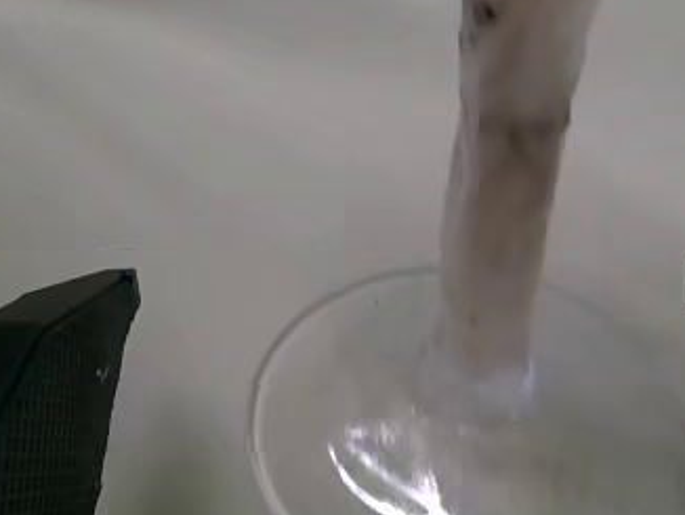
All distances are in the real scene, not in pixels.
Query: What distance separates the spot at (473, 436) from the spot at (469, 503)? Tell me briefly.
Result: I'd say 0.011 meters.
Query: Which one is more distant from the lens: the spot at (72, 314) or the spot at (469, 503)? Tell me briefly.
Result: It's the spot at (469, 503).
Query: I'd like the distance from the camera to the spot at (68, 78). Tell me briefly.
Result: Approximately 0.232 meters.
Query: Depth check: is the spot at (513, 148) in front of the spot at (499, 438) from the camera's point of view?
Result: Yep
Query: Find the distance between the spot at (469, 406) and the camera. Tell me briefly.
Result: Looks like 0.132 meters.
